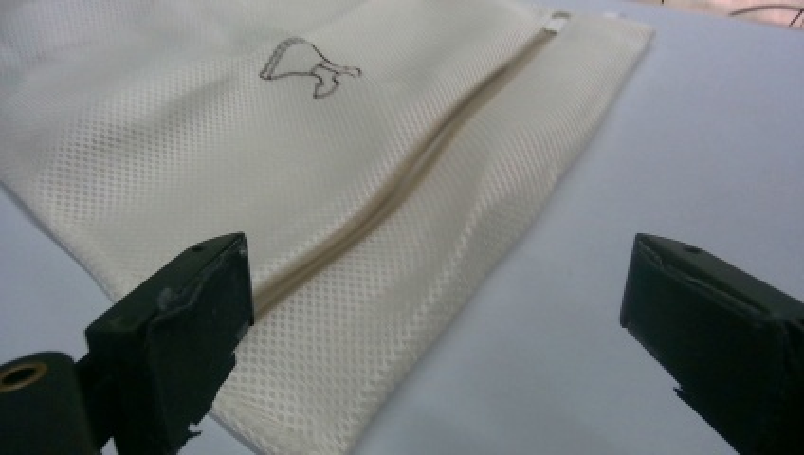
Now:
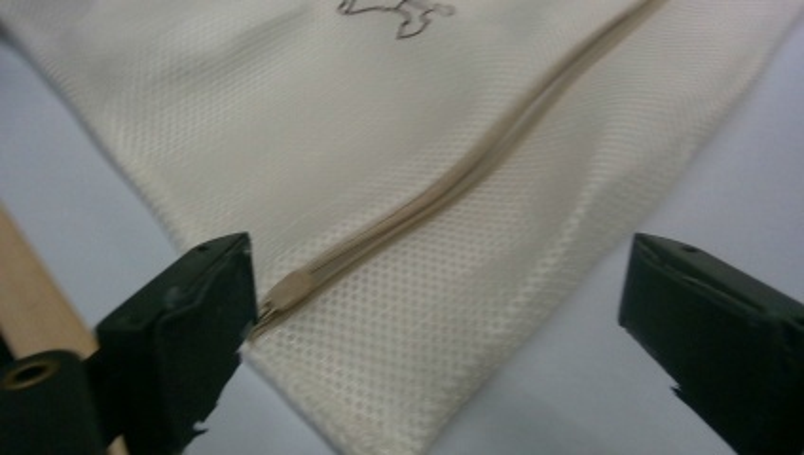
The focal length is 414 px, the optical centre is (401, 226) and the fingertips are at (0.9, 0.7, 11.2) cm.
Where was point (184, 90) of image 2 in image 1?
[116, 156]
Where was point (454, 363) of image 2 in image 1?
[371, 370]
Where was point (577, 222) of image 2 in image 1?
[466, 240]
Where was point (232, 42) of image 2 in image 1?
[161, 111]
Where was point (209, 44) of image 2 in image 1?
[139, 114]
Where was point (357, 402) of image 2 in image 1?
[289, 417]
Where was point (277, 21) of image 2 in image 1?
[203, 90]
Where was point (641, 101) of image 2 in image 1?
[515, 137]
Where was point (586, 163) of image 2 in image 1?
[473, 191]
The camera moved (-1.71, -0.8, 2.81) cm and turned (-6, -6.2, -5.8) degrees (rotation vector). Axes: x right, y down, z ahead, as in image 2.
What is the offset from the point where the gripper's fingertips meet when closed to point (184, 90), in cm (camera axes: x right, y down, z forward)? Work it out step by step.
Same point in image 1: (116, 156)
Lens distortion: small
Without the rotation = (116, 156) rotated by (6, 6.2, 5.8) degrees = (181, 91)
Disparity in x = 181 - 184 = -3 px, too small to triangulate
Estimated depth ≈ 22.7 cm
Right of the camera ≈ -12.0 cm
Down from the camera ≈ -7.6 cm
Offset = (right, down, depth) - fingertips = (-12.0, -7.6, 22.7) - (0.9, 0.7, 11.2) = (-12.9, -8.3, 11.5) cm
If I closed now, would that point be between the fingertips? no
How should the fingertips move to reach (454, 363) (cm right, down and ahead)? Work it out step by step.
Same point in image 1: (371, 370)
Lens distortion: small
Without the rotation = (371, 370) rotated by (6, 6.2, 5.8) degrees = (404, 321)
Disparity in x = 404 - 454 = -50 px
Pixels from centre = 404 - 401 = 3 px
Depth = (focal length * move right - pixels from centre * move ahead) / disparity = (414 * (-1.71) - 3 * 2.81) / (-50) = (-707.94 - 8.43) / (-50) = -716.37 / (-50) = 14.3 cm
Right of the camera = (x - centre x) * depth / focal length = (454 - 401) * 14.3 / 414 = 1.8 cm
Down from the camera = (y - centre y) * depth / focal length = (363 - 226) * 14.3 / 414 = 4.7 cm
Offset = (right, down, depth) - fingertips = (1.8, 4.7, 14.3) - (0.9, 0.7, 11.2) = (0.9, 4.0, 3.1) cm
If I closed now, would that point be between the fingertips? no
